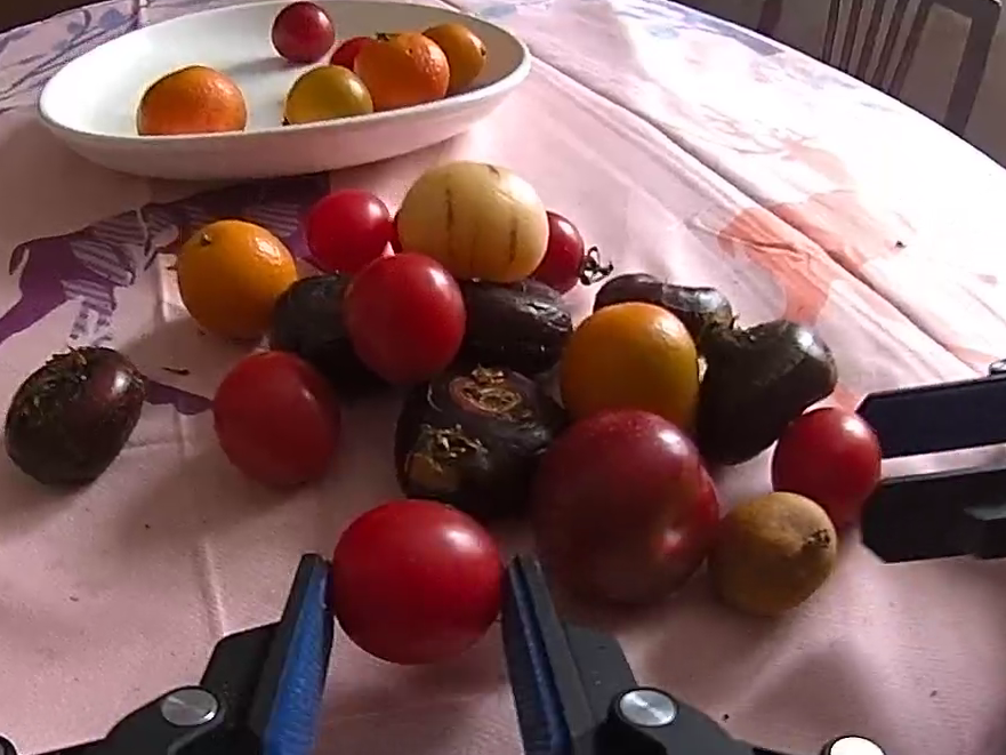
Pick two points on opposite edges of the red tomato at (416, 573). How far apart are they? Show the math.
Actual span ~ 2.8 cm
Opposite edges: (410, 662), (422, 501)
Span in pixels = sqrt((422 - 410)**2 + (662 - 501)**2) = 161 px
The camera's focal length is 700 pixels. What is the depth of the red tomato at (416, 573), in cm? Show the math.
Depth = focal length * actual span / span in pixels = 700 * 2.8 / 161 = 12.2 cm
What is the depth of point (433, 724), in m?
0.124
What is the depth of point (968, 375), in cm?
19.0
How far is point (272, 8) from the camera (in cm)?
42.0
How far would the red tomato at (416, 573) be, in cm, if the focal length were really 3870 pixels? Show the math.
Depth = focal length * actual span / span in pixels = 3870 * 2.8 / 161 = 67.3 cm
